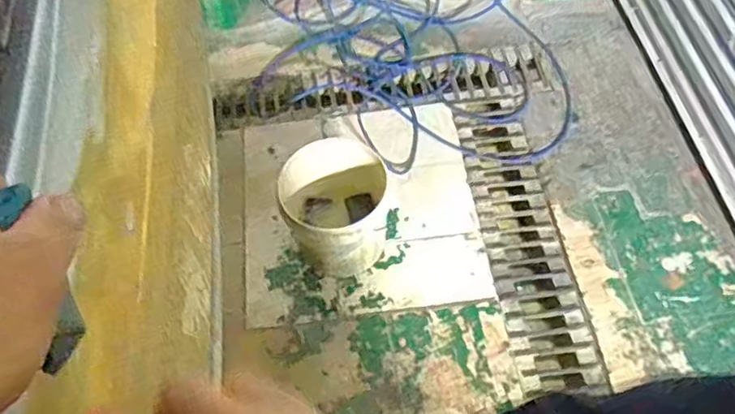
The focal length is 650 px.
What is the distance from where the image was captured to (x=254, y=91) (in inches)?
83.76

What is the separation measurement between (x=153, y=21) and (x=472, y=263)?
1329 mm

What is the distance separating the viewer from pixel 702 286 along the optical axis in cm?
171.4

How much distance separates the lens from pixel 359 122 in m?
1.96

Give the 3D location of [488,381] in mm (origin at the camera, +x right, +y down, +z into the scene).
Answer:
(292, 421, 1554)

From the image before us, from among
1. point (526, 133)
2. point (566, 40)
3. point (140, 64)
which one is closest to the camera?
point (140, 64)

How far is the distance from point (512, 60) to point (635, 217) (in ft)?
2.23

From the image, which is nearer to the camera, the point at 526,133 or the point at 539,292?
the point at 539,292

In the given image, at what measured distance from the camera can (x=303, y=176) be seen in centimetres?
169.4

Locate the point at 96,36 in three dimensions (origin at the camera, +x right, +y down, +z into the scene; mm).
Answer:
(-227, -143, 541)

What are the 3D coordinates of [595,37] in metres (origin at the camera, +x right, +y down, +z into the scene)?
(0.788, -0.584, 2.226)

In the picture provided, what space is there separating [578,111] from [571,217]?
1.311 ft

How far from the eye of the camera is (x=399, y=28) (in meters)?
2.24

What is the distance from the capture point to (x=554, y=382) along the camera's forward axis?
1582mm

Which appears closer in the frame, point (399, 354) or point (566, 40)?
point (399, 354)

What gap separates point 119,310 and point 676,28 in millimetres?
2010

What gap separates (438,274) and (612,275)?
1.525ft

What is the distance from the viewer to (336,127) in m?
2.03

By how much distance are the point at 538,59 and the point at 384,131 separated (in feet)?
2.03

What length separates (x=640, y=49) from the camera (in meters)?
2.20

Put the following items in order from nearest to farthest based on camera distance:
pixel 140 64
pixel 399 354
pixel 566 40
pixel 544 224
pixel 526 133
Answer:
pixel 140 64, pixel 399 354, pixel 544 224, pixel 526 133, pixel 566 40

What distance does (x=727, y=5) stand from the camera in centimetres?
173.7

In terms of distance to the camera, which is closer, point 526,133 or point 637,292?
point 637,292
